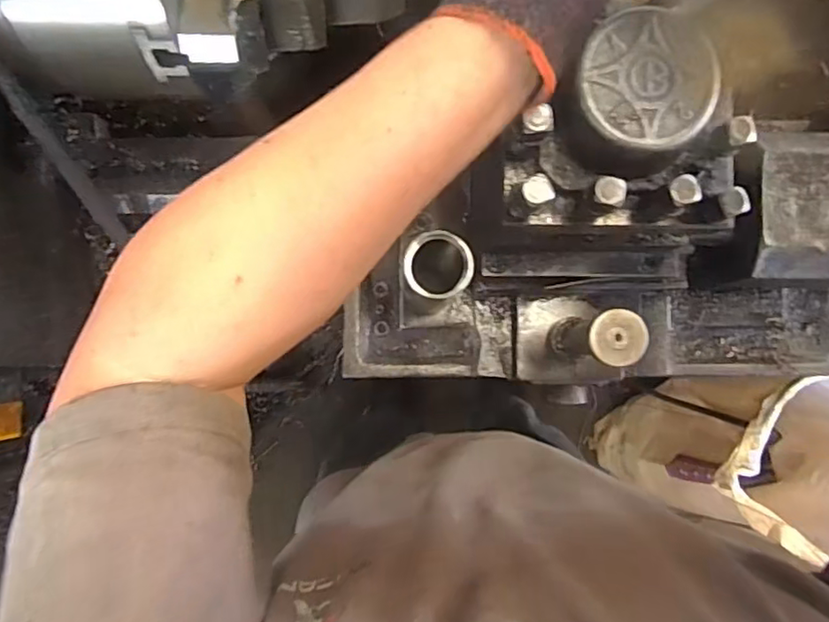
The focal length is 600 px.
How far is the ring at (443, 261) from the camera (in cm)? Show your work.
Edge pixels: (401, 265), (475, 265)
True size ≈ 4.9 cm
Apparent size = 475 − 401 = 74 px
Distance = focal length × true size ÷ apparent size = 600 × 4.9 ÷ 74 = 39.7 cm
